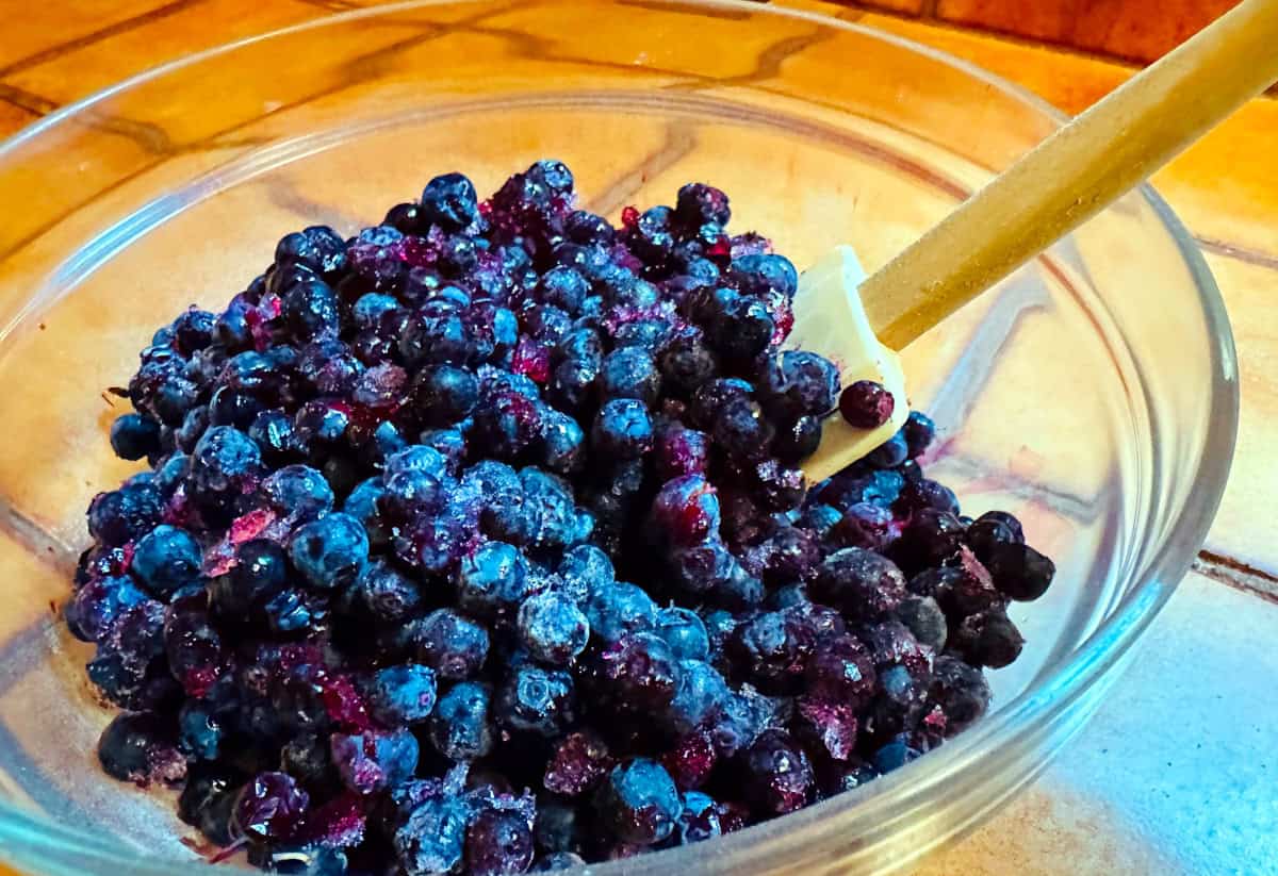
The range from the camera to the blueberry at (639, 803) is 20.8 cm.
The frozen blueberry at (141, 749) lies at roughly 23.1 cm from the camera.
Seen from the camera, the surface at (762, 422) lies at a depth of 24.2 cm.
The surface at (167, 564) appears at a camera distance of 24.0 cm.
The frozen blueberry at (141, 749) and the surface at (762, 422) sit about 9.8 cm from each other.
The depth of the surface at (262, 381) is 25.5 cm.
